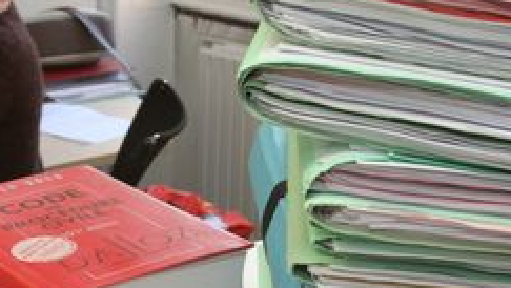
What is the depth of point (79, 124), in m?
2.787
